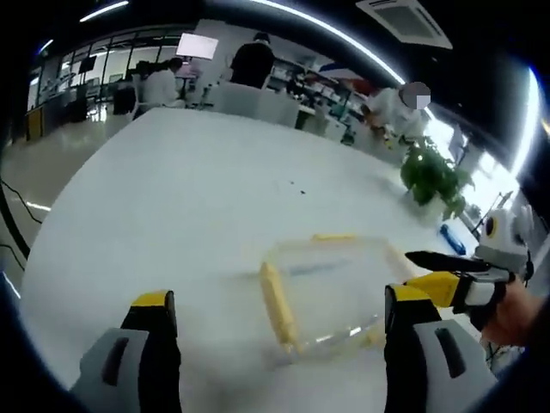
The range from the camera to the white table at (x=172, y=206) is 23.3 centimetres.
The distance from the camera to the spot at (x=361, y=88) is 416.2 centimetres.
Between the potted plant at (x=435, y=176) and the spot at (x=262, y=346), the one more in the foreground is the spot at (x=262, y=346).
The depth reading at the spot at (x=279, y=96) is 82.6 centimetres.
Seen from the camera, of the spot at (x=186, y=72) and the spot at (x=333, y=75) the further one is the spot at (x=333, y=75).
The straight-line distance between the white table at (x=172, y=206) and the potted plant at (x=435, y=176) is 76.2 centimetres.
